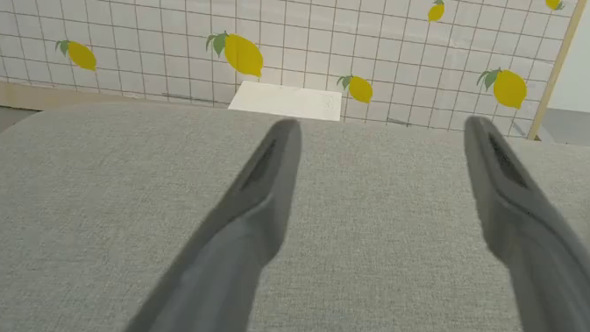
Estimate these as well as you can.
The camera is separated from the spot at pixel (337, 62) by 915 millimetres.
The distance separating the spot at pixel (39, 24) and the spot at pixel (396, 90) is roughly 763 millimetres.
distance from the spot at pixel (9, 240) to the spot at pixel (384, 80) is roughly 763 millimetres
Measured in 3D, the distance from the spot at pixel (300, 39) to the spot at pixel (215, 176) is 609 millimetres.
